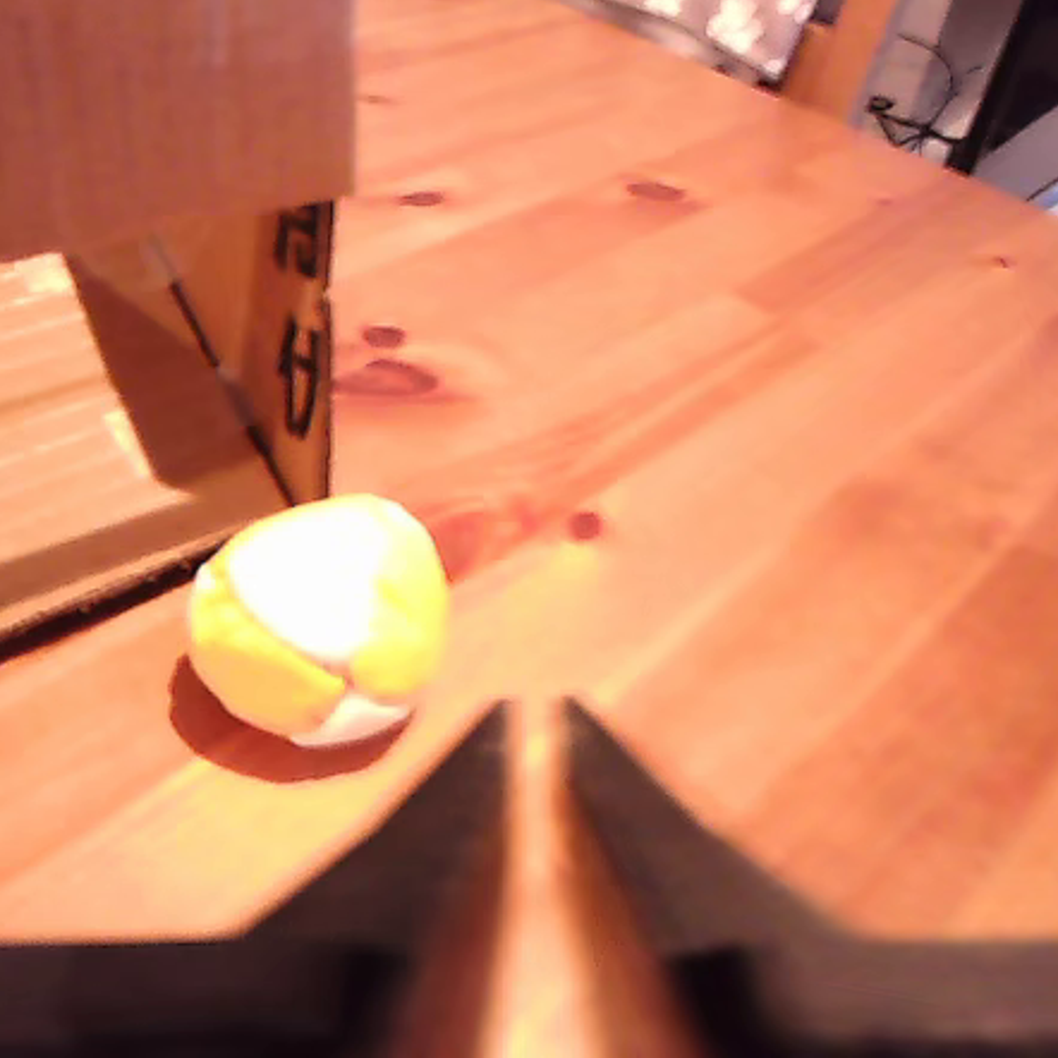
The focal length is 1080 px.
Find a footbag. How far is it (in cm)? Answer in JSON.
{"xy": [319, 618], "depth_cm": 22.0}
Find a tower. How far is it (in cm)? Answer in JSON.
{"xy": [32, 77], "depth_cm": 18.0}
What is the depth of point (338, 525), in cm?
23.3
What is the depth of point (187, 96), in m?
0.20
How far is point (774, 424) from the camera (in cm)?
36.1
